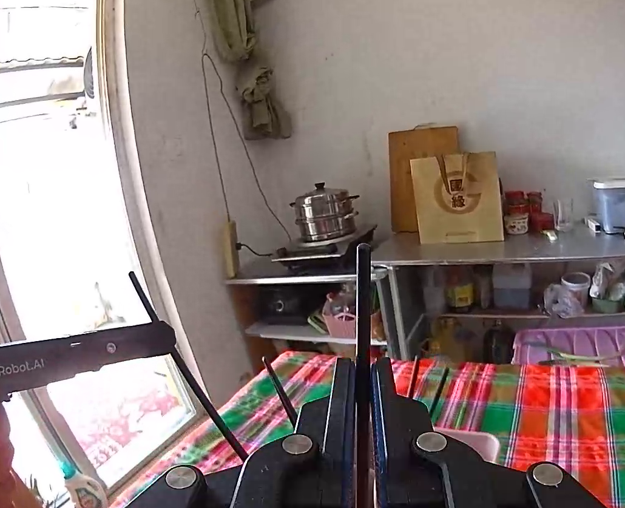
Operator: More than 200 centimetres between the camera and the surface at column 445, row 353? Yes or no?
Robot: No.
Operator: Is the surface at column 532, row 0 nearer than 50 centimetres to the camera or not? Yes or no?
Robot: No.
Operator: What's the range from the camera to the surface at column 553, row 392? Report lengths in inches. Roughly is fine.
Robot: It's about 17 inches away.
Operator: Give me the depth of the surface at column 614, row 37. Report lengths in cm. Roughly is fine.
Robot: I'd say 93 centimetres.
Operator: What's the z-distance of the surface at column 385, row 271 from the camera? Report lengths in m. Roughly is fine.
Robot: 1.24 metres or so.
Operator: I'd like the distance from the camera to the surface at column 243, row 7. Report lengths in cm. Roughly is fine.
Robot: Roughly 149 centimetres from the viewpoint.
